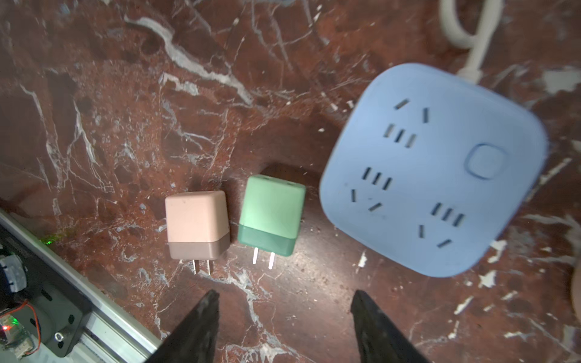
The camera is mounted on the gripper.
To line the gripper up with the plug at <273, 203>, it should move 0.5 cm left and 1.5 cm up.
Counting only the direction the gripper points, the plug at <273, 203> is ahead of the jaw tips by 5.5 cm.
